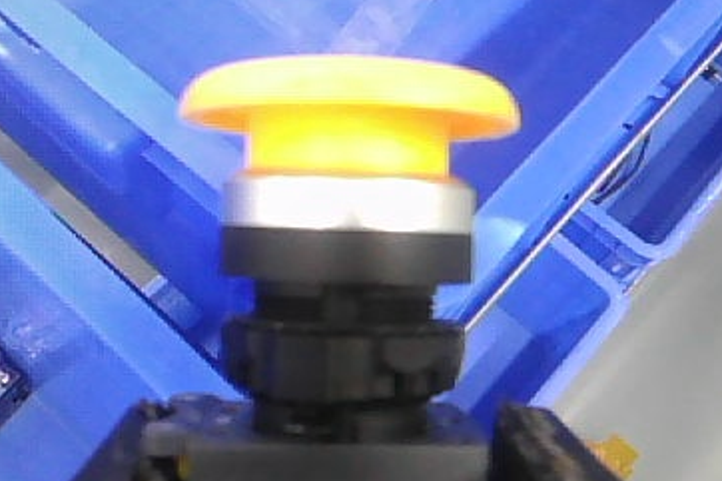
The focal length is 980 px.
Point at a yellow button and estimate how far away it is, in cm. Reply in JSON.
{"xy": [316, 114], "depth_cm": 10.6}
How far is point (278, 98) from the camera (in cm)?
10.2
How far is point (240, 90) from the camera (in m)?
0.104
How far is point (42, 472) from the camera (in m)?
0.394
